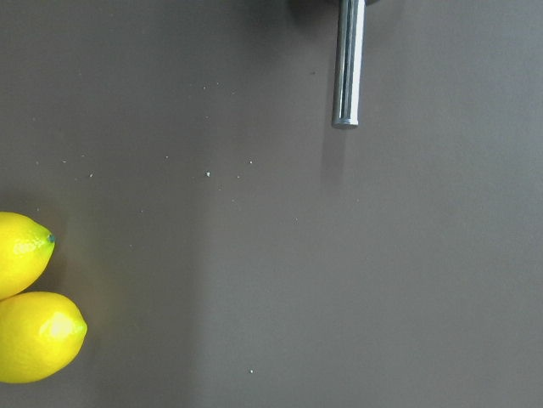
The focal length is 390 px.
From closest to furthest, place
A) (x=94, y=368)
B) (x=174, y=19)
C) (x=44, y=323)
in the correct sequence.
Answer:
(x=44, y=323), (x=174, y=19), (x=94, y=368)

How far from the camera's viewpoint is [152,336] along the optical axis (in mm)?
341

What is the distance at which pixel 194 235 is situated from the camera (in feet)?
1.098

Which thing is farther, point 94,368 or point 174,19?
point 94,368

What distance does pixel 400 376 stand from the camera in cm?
34.7

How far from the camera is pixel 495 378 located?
0.348m

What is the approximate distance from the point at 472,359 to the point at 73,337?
0.333m

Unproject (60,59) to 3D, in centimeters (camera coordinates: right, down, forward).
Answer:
(-17.4, -11.8, 32.2)

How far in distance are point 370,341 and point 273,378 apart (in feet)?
0.299

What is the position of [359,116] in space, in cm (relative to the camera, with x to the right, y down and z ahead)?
(7.3, -7.2, 32.9)

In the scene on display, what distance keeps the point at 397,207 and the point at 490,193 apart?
8.1 cm

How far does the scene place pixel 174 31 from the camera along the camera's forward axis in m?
0.322

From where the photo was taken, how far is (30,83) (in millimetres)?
323

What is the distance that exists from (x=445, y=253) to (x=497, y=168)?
85mm

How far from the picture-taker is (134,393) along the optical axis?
1.131 ft

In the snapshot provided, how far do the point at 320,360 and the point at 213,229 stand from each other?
0.149 m

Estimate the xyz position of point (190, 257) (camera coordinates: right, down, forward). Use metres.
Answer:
(-0.070, 0.047, 0.336)

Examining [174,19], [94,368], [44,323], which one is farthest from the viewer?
[94,368]

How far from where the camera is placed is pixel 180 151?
1.080 feet

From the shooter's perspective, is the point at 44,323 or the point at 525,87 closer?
the point at 44,323

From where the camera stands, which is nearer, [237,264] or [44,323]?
[44,323]

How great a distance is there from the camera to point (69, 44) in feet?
1.054

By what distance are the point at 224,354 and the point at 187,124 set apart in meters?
0.200
